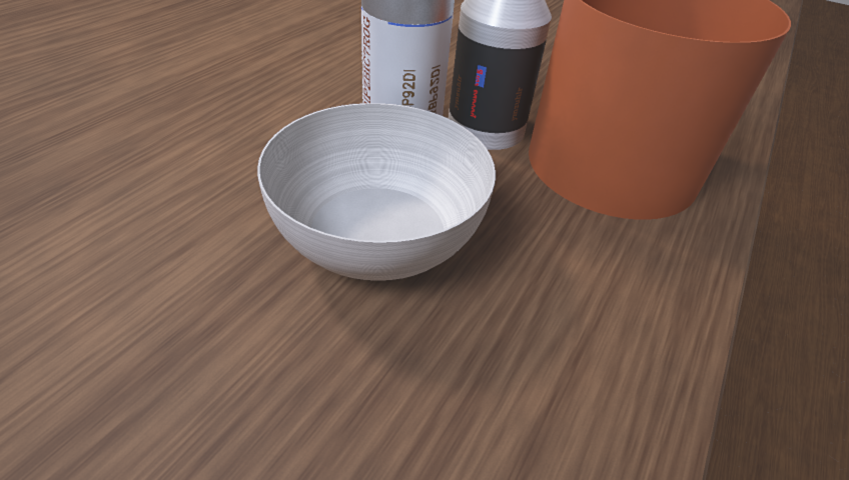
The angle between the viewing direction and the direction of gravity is 47°.
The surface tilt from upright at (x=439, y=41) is 0°.
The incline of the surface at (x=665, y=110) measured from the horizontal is 90°.
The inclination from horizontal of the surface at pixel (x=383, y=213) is 0°.
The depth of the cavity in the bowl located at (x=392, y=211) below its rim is 5.1 centimeters.
